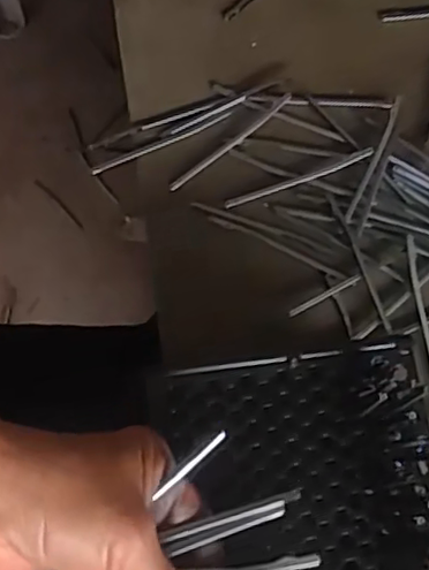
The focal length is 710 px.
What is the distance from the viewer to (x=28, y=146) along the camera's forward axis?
103.6cm

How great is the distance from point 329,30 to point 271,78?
0.059 metres

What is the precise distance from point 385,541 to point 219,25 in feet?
1.214

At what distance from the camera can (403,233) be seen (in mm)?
485

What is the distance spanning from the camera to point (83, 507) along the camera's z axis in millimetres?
257

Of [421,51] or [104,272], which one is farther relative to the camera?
[104,272]

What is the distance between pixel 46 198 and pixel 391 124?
65.1cm

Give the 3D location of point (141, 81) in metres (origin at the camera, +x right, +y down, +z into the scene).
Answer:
(-0.052, -0.145, 0.502)

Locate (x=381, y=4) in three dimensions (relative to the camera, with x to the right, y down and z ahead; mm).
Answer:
(124, -210, 539)

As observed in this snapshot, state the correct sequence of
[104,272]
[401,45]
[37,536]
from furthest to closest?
[104,272] → [401,45] → [37,536]

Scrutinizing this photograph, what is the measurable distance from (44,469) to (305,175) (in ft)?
0.995

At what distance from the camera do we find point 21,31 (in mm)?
1085

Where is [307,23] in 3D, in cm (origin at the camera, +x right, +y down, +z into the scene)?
(6.8, -19.2, 52.7)

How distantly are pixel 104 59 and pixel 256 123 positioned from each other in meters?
0.606

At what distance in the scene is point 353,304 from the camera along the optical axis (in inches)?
18.50

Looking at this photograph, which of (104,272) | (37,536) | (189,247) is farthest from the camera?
(104,272)

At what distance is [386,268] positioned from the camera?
478 mm

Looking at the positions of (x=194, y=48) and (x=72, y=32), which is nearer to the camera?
(x=194, y=48)

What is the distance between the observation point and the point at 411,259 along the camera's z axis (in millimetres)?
477

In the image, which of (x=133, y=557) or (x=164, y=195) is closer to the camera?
(x=133, y=557)

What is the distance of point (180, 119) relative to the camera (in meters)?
0.504

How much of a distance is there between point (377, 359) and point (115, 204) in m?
0.706

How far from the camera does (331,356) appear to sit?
375mm
